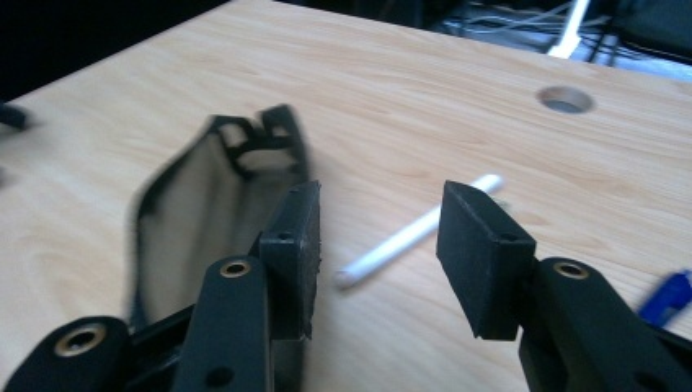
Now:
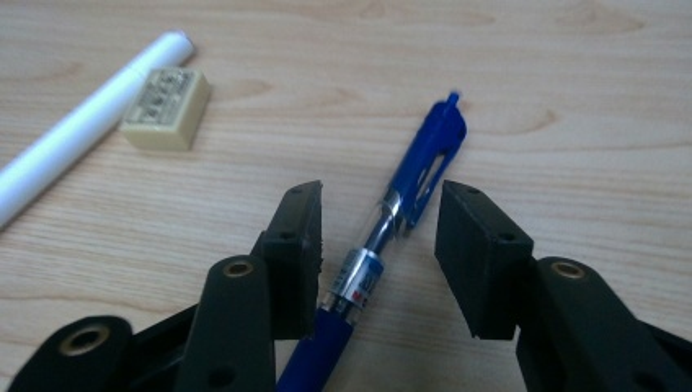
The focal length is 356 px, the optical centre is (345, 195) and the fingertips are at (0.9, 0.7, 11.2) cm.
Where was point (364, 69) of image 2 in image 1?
[613, 230]
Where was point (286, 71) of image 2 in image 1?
[557, 215]
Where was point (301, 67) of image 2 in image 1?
[567, 216]
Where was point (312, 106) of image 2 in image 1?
[575, 244]
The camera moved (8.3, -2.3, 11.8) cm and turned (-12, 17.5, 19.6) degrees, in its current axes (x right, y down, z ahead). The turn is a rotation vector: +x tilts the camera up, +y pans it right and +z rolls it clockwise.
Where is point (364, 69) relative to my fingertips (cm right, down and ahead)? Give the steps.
Match in image 1: (613, 230)
Lens distortion: small
Corrected for the turn = (613, 230) rotated by (12, -17.5, -19.6) degrees = (461, 93)
Disparity in x = 461 - 364 = 97 px
Pixels from centre = 461 - 345 = 116 px
Depth = (focal length * move right - pixels from centre * move ahead) / disparity = (356 * 8.3 - 116 * 11.8) / 97 = (2954.8 - 1368.8) / 97 = 1586 / 97 = 16.4 cm
Right of the camera = (x - centre x) * depth / focal length = (364 - 345) * 16.4 / 356 = 0.9 cm
Down from the camera = (y - centre y) * depth / focal length = (69 - 195) * 16.4 / 356 = -5.8 cm
From the fingertips = (right, down, depth) - fingertips = (0.9, -5.8, 16.4) - (0.9, 0.7, 11.2) = (0.0, -6.5, 5.2) cm
Between the fingers? no
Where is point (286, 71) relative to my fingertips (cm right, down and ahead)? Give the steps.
Match in image 1: (557, 215)
Lens distortion: small
Corrected for the turn = (557, 215) rotated by (12, -17.5, -19.6) degrees = (417, 94)
Disparity in x = 417 - 286 = 131 px
Pixels from centre = 417 - 345 = 72 px
Depth = (focal length * move right - pixels from centre * move ahead) / disparity = (356 * 8.3 - 72 * 11.8) / 131 = (2954.8 - 849.6) / 131 = 2105.2 / 131 = 16.1 cm
Right of the camera = (x - centre x) * depth / focal length = (286 - 345) * 16.1 / 356 = -2.7 cm
Down from the camera = (y - centre y) * depth / focal length = (71 - 195) * 16.1 / 356 = -5.6 cm
From the fingertips = (right, down, depth) - fingertips = (-2.7, -5.6, 16.1) - (0.9, 0.7, 11.2) = (-3.6, -6.3, 4.9) cm
Between the fingers? no
